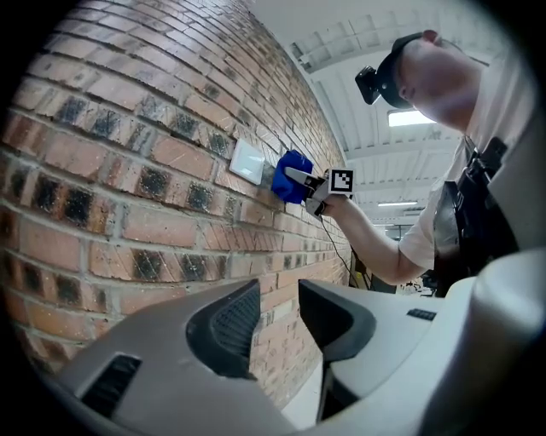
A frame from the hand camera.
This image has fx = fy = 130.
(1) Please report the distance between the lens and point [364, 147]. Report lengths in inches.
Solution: 69.8 inches
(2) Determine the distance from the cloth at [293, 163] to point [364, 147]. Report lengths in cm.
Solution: 232.1 centimetres
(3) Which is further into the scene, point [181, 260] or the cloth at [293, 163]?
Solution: The cloth at [293, 163]
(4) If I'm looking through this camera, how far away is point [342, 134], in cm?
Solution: 162.9 centimetres
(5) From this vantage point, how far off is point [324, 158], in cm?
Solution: 82.5 centimetres
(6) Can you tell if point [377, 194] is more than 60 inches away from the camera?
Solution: Yes
